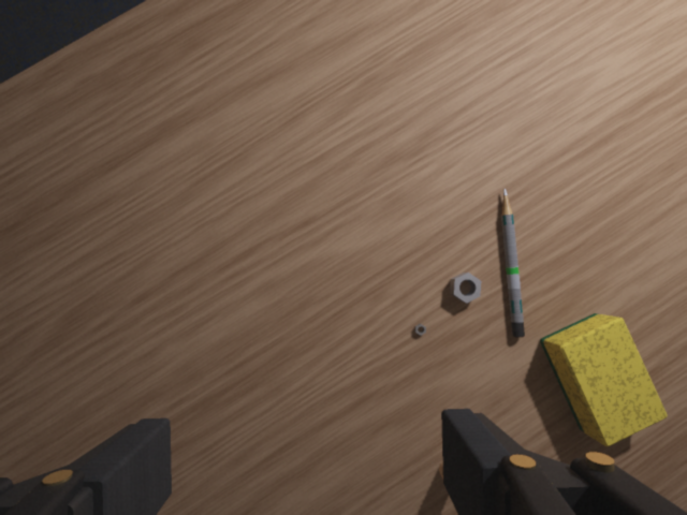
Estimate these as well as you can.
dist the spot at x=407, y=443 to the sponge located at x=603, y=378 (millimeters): 190
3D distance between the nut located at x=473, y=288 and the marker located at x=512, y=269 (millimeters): 42
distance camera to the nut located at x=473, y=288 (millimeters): 361
